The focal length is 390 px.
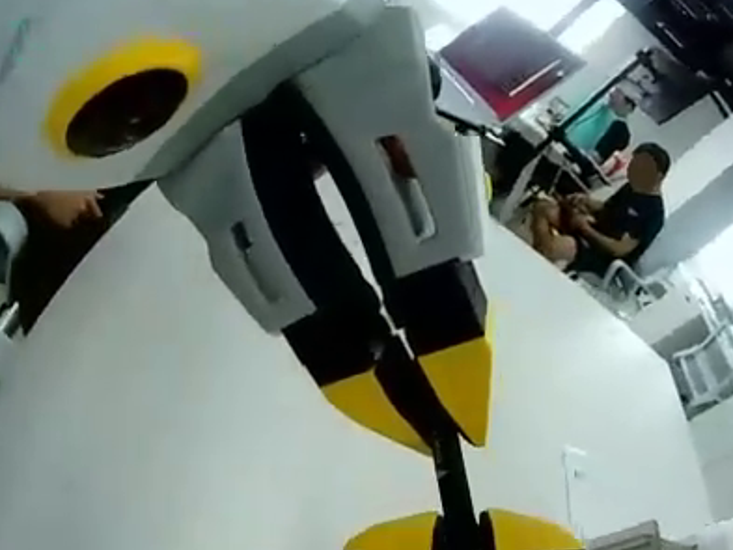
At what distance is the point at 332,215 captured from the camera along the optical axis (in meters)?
0.48

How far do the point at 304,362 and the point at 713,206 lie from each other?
437.9 centimetres

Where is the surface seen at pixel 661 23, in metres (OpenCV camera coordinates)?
(0.504, -0.521, 0.481)

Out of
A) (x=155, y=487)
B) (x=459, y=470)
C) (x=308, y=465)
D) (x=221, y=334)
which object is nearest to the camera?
(x=459, y=470)

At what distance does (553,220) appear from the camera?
2.11 meters

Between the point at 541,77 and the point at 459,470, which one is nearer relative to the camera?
the point at 459,470

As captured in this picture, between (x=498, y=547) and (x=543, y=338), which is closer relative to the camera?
(x=498, y=547)

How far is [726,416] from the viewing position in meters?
1.52

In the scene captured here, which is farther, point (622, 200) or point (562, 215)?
point (562, 215)

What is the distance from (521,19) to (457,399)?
94.8cm

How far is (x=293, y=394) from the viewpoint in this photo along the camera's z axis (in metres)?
0.31

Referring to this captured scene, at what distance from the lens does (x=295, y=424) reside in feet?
0.96

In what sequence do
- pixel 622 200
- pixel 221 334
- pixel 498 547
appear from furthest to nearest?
pixel 622 200 > pixel 221 334 > pixel 498 547

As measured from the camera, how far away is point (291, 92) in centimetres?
9.2

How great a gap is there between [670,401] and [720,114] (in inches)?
178.52

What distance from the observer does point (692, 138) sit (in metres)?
3.19

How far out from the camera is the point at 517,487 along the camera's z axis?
1.133 ft

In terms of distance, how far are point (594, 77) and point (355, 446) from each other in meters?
4.07

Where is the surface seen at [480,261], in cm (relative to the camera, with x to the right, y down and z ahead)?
(17.7, -2.2, 60.1)

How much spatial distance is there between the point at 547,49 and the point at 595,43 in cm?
335.6

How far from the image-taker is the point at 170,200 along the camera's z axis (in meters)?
0.11

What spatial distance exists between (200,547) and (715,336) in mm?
3059

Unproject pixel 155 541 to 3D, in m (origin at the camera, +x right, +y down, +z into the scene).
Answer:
(-0.149, 0.156, 0.183)
